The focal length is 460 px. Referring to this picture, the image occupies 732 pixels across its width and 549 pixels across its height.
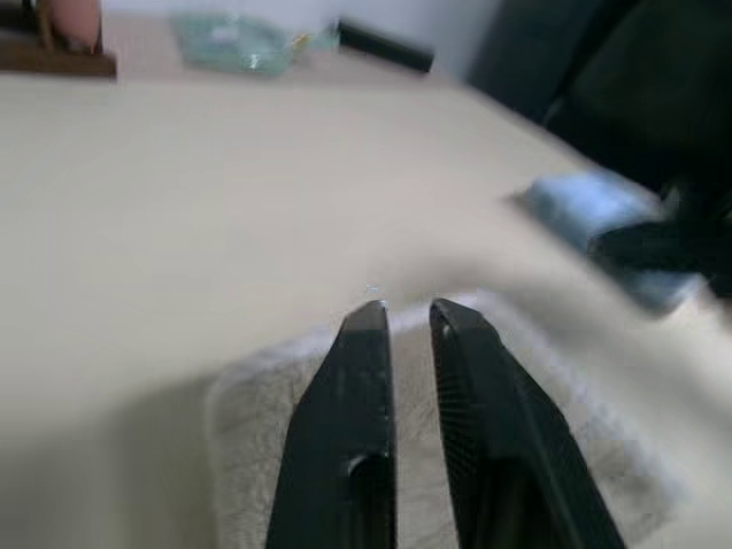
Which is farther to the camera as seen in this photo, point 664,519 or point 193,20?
point 193,20

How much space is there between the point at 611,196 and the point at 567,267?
115 mm

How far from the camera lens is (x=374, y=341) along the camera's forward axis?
0.253 ft

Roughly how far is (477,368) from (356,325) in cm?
2.4

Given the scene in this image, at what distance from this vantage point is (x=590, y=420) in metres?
0.233

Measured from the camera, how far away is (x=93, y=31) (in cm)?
37.2

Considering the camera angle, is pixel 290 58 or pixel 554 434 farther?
pixel 290 58

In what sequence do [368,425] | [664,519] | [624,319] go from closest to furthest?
1. [368,425]
2. [664,519]
3. [624,319]

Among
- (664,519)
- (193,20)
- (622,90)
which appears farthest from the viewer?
(622,90)

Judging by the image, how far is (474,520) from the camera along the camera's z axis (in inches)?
2.47

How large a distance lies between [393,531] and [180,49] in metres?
0.547

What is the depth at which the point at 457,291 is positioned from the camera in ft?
0.944

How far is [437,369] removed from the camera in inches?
3.27

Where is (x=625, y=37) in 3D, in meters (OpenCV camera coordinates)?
(0.469, -0.429, 0.810)

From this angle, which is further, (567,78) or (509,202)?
(567,78)

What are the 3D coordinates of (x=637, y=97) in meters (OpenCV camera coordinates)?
(0.489, -0.321, 0.809)

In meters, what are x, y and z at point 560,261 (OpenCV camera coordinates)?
(0.162, -0.011, 0.378)

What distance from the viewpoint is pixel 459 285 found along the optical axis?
0.293 metres

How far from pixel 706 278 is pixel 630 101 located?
749 mm

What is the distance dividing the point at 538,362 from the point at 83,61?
418 millimetres

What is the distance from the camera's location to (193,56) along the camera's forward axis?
18.79 inches

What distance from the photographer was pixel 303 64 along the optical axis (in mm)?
572
